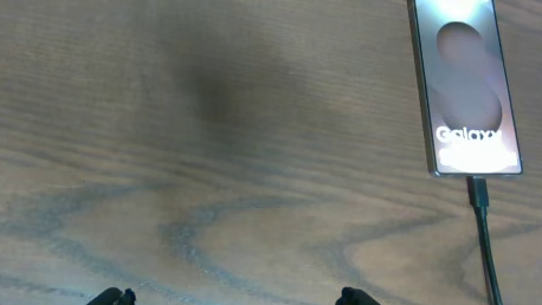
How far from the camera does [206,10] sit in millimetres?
299

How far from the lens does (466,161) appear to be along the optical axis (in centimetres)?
31.2

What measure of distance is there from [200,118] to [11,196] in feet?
0.439

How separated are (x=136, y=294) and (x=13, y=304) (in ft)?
0.240

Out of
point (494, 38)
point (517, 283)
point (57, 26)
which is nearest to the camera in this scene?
point (57, 26)

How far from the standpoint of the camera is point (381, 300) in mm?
272

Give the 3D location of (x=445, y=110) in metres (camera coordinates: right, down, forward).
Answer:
(0.137, -0.033, 0.320)

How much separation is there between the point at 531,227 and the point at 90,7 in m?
0.379

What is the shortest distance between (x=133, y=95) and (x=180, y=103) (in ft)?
0.110

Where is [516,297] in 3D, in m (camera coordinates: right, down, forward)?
(0.184, 0.110, 0.299)

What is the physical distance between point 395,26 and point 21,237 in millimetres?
324

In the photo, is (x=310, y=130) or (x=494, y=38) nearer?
(x=310, y=130)

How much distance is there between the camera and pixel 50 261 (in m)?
0.224

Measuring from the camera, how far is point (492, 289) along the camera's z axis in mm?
294

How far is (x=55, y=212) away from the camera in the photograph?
23.3cm

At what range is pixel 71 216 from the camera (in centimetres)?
23.4

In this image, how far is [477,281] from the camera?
29.4cm

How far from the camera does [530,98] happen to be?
35.3cm

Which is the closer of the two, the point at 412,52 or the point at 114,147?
the point at 114,147

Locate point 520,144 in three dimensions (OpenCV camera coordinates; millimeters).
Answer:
(205, -6, 337)

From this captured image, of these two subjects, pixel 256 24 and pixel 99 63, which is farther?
pixel 256 24

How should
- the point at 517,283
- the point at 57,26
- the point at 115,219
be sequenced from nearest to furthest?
the point at 115,219, the point at 57,26, the point at 517,283

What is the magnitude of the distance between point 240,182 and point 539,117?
26.7 cm
